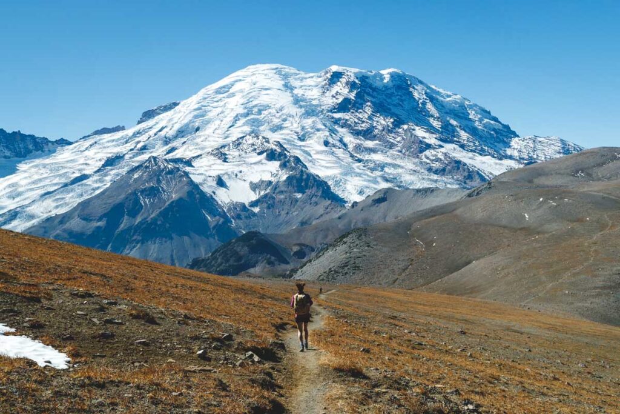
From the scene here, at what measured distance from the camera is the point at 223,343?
24.2m

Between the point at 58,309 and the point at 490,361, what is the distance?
27.2 meters

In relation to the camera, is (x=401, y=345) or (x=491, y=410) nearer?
(x=491, y=410)

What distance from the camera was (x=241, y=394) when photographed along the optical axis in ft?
57.5

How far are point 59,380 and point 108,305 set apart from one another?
1090cm

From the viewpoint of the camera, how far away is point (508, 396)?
2347 centimetres

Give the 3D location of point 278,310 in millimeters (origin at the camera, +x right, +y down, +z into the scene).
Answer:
(-2765, 9006, 43688)

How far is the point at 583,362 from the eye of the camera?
45406 millimetres

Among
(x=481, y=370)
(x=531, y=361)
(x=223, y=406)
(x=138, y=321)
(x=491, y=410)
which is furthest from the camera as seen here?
(x=531, y=361)

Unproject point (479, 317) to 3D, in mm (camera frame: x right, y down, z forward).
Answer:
(25552, 16670, 75562)

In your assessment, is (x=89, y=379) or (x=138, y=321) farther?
(x=138, y=321)

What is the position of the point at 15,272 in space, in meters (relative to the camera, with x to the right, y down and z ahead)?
(-17.65, 3.92, 30.09)

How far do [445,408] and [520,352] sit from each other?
29393 mm

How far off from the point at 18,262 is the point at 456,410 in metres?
29.5

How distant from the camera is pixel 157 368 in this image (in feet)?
61.4

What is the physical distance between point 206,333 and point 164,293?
12.9m

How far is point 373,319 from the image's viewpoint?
165 feet

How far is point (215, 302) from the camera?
128 ft

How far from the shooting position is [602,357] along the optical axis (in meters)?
52.8

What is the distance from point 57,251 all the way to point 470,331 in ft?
142

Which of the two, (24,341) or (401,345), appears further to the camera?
(401,345)

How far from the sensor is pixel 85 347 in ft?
64.1

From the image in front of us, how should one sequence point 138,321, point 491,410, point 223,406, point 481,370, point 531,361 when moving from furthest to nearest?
point 531,361, point 481,370, point 138,321, point 491,410, point 223,406
